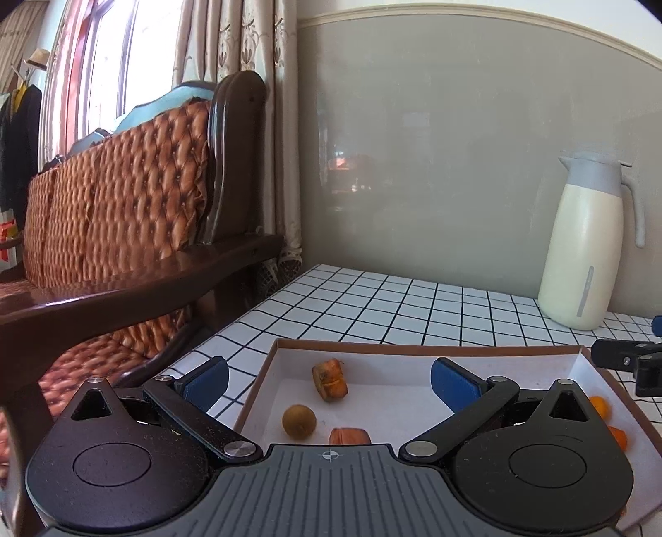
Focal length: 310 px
The surface at [485, 353] is at a depth of 0.26 metres.
The camera is separated from the surface at [351, 443] by 0.19 metres.
From the lens, the surface at [197, 295] is about 0.40 metres away.
Measured from the camera, the surface at [533, 483] is 0.04 metres away.
With the surface at [365, 351] set to zero depth, the surface at [428, 332] sits at 0.11 metres.
The range from the camera to the surface at [557, 369] is 0.25 metres.
Taking depth into account, the surface at [365, 351] and the surface at [197, 295] are 0.26 metres apart.
The surface at [351, 443] and the surface at [533, 483] are 0.16 metres apart.
